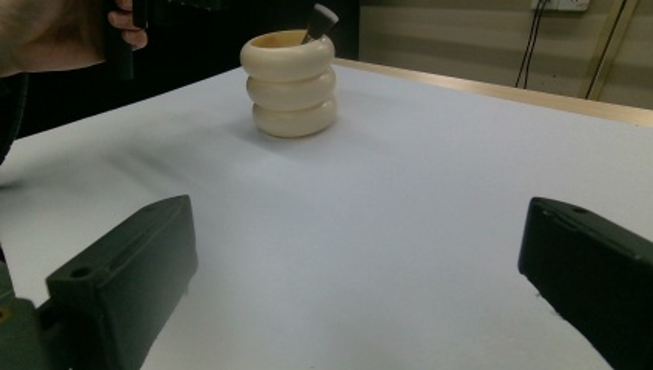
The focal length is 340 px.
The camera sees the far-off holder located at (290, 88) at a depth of 13.6 inches.
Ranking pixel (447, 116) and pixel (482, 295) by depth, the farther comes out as pixel (447, 116).
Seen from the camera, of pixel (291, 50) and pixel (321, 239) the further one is pixel (291, 50).
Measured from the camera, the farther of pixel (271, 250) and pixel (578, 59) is pixel (578, 59).
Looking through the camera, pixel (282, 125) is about 14.5 inches away.
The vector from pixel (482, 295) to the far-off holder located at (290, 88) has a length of 10.1 inches.
